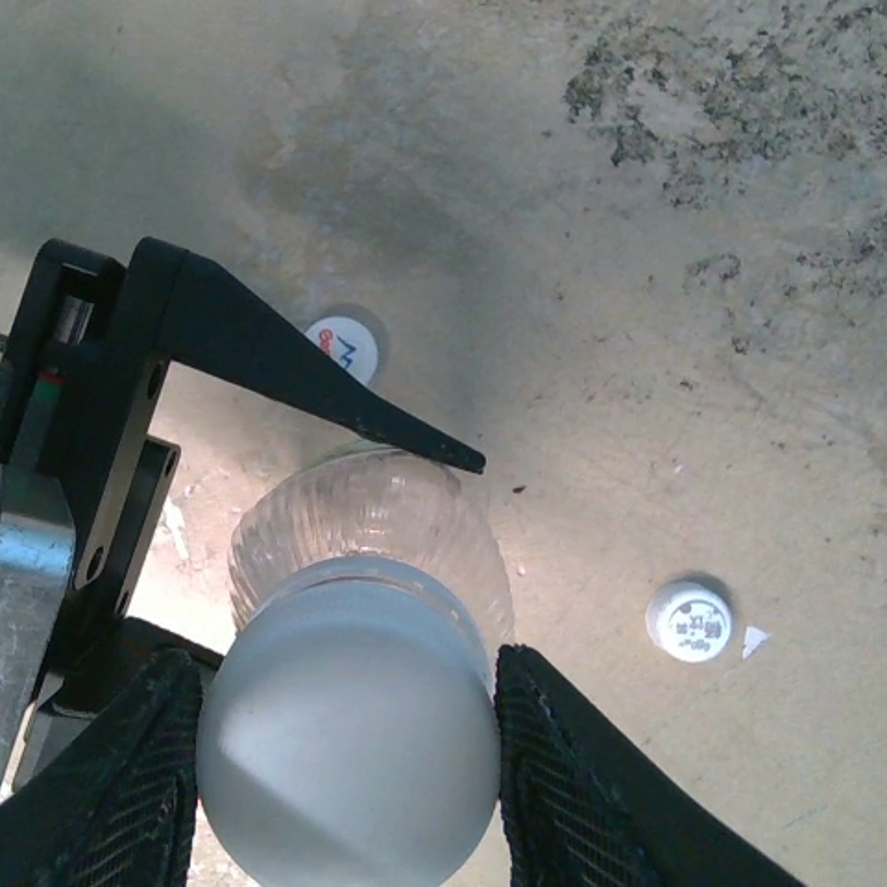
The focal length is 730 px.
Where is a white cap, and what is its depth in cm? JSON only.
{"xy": [690, 618], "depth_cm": 28.1}
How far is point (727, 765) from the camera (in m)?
0.295
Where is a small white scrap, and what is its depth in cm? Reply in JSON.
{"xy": [754, 636], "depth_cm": 29.3}
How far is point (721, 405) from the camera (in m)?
0.290
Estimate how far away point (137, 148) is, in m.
0.298
